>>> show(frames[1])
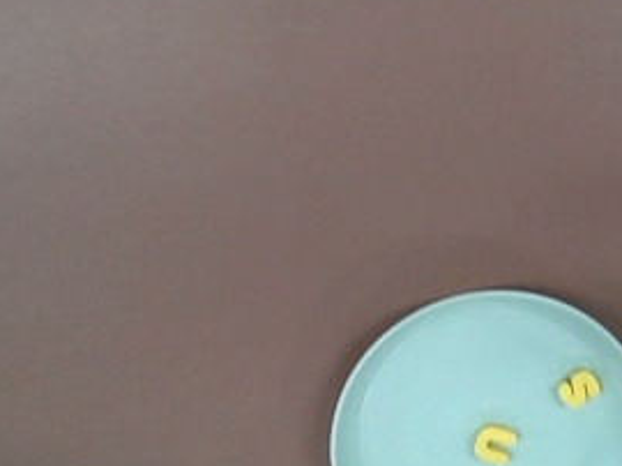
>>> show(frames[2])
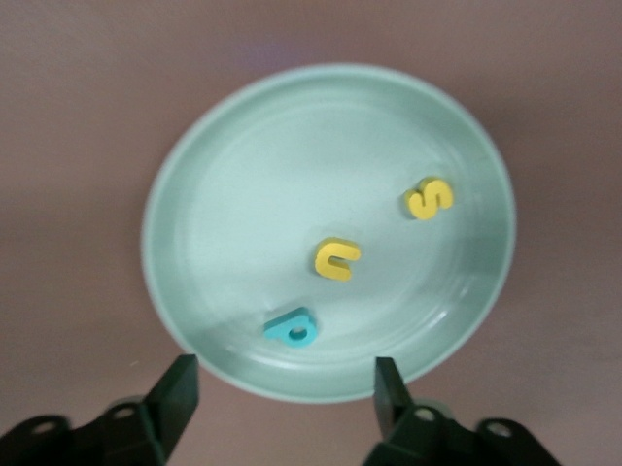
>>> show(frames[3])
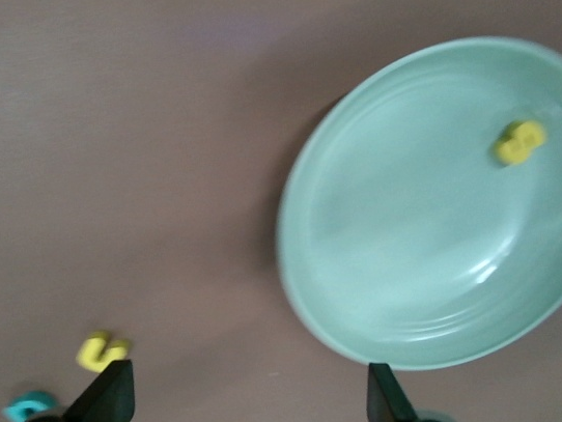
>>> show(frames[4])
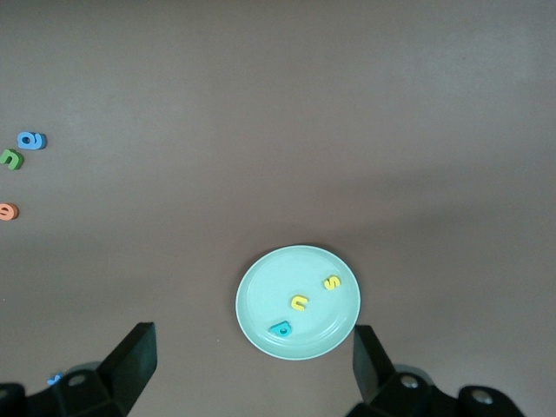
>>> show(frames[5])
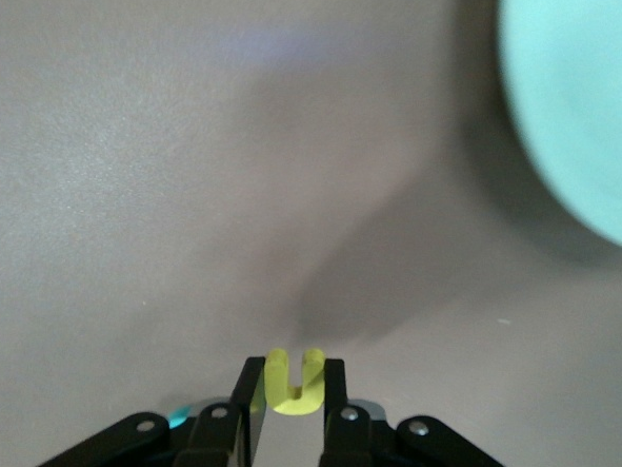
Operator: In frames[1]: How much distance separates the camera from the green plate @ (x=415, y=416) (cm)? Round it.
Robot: Approximately 55 centimeters
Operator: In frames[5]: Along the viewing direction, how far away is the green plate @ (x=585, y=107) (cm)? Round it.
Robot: Approximately 16 centimeters
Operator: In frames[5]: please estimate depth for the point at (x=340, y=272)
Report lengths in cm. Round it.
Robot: Approximately 18 centimeters
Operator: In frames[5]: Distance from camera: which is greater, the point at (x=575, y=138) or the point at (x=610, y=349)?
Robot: The point at (x=610, y=349)
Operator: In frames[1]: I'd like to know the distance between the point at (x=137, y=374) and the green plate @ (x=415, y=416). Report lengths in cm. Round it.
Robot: Approximately 17 centimeters
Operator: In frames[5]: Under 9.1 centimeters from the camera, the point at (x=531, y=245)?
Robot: No
